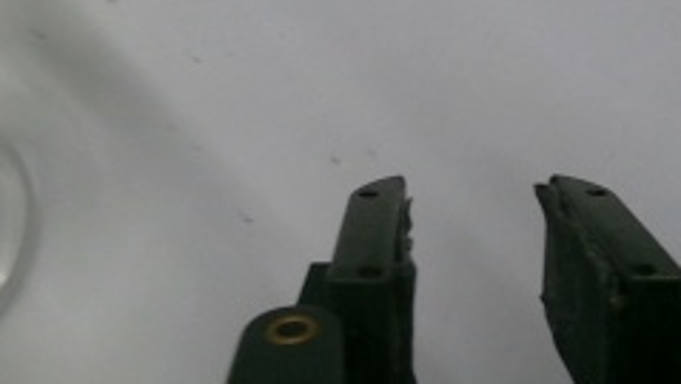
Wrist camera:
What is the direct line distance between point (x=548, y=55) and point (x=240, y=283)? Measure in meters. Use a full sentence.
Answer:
A straight line from point (x=548, y=55) to point (x=240, y=283) would be 0.108 m long.
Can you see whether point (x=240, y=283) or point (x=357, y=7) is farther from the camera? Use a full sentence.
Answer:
Of point (x=240, y=283) and point (x=357, y=7), the one with the larger depth is point (x=357, y=7).
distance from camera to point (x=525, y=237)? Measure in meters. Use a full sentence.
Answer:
From where the picture was taken, point (x=525, y=237) is about 0.155 m away.
